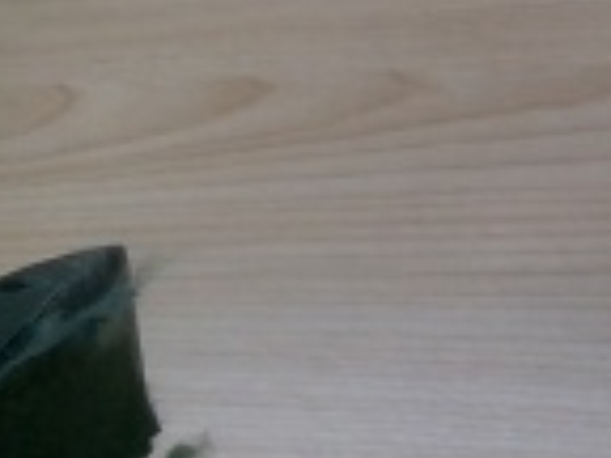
the depth at point (103, 188), in inches? 8.8 inches
Camera distance of point (549, 226), in inches? 7.0 inches
Of point (498, 91) and point (502, 358), which has the smaller depth? point (502, 358)
distance camera point (579, 184)
Report lengths in inches. 7.1 inches
Distance of point (146, 282) from the lens, in inches? 8.1 inches
